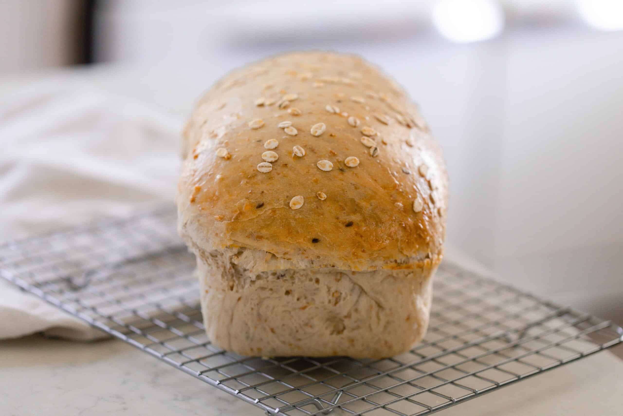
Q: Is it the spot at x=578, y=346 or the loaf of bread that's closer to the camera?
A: The loaf of bread
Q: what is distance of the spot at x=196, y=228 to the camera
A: Approx. 462 mm
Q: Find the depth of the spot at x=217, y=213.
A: Approx. 455 mm
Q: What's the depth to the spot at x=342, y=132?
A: Approx. 480 mm
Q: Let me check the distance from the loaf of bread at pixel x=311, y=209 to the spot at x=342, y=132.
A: Approx. 50 mm
